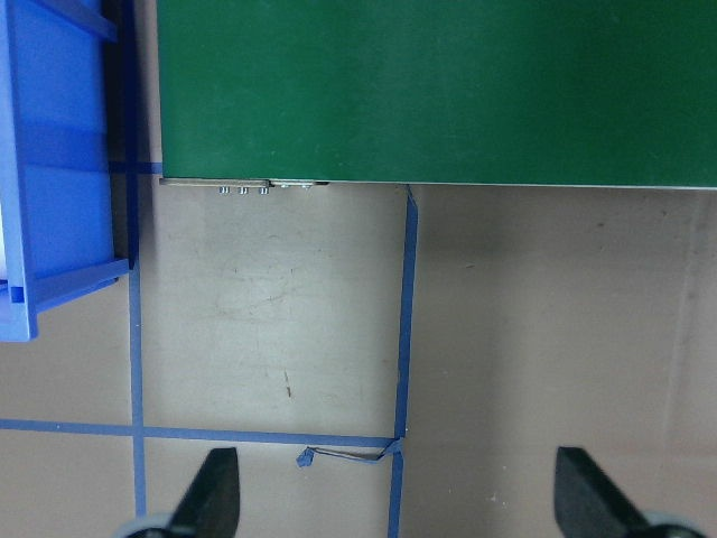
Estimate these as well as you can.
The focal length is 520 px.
(1) What left/right and up/down correction puts the blue bin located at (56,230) dead ahead of the jaws? Answer in a sentence.
Solution: Aligning the claw with the blue bin in the gripper frame takes 227 mm left and 63 mm up.
(2) If the hand keeps moving straight where it points, how far until the fingertips are level with the blue bin? Answer in a sentence.
Solution: The fingertips would draw even with the blue bin after a forward move of 208 mm.
